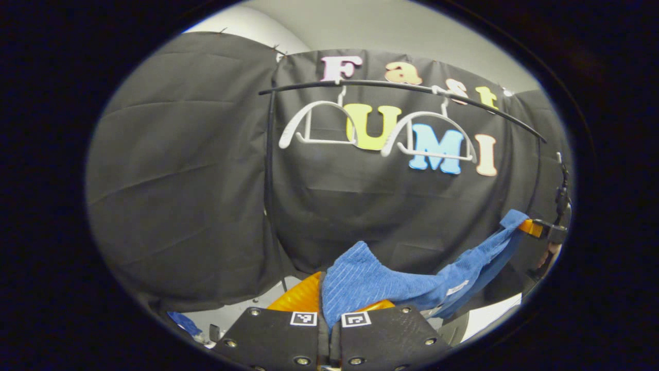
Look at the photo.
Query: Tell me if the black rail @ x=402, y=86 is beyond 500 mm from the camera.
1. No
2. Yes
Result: 1
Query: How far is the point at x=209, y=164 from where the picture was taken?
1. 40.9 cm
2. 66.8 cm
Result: 2
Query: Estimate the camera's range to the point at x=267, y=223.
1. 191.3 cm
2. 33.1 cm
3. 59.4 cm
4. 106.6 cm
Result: 4
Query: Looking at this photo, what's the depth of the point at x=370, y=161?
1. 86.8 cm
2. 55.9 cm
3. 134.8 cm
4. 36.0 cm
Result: 1
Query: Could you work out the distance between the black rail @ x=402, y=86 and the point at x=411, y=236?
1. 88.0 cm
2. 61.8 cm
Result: 1
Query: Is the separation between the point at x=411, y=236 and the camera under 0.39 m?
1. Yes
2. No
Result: 2
